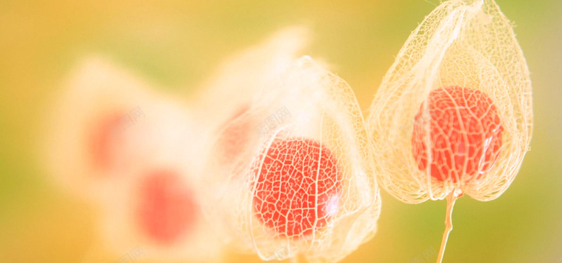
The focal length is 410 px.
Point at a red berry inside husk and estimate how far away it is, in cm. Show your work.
Pixel: (297, 187)
Edges: (288, 236), (306, 139)
Span in the image = sqrt((306 - 288)^2 + (236 - 139)^2) = 99 px
Real span ≈ 1.5 cm
Depth = focal length * real span / span in the image = 410 * 1.5 / 99 = 6.2 cm
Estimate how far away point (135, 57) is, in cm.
7.6
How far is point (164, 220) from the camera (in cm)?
7.7
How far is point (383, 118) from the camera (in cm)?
6.3
